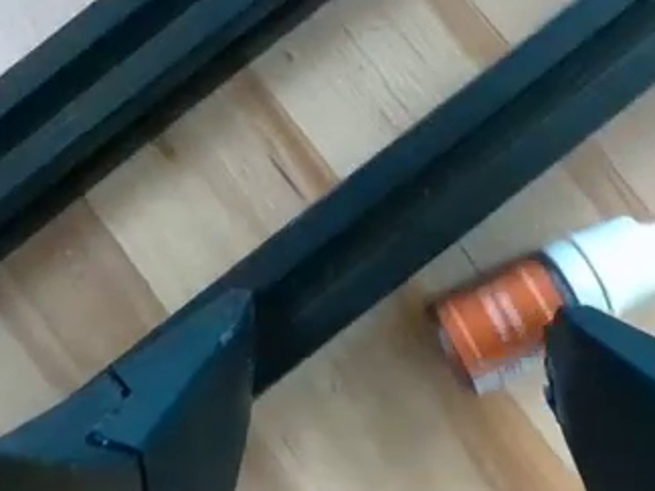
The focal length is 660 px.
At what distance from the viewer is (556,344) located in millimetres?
102

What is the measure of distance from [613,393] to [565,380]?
14 mm

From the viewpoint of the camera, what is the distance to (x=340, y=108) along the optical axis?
14.0 cm

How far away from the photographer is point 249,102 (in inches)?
5.53

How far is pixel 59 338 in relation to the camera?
13.6cm

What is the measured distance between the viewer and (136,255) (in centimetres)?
13.8

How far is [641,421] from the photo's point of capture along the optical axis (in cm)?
7.9

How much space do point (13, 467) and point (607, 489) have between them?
77 mm

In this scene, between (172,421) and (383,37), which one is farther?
(383,37)

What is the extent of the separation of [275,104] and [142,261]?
44 mm

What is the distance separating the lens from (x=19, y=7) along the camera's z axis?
142 mm

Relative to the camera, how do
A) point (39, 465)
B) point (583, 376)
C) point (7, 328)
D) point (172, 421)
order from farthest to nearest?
point (7, 328) > point (583, 376) > point (172, 421) > point (39, 465)

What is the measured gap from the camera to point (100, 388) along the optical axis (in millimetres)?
72

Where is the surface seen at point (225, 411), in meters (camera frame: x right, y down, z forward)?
(-0.013, 0.021, 0.085)

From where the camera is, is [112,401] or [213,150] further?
[213,150]

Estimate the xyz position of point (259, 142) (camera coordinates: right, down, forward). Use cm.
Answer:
(-1.4, -2.2, 14.0)

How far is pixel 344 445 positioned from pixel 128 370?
0.07 metres

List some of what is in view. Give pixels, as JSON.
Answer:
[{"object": "orange bottle", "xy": [556, 296]}]
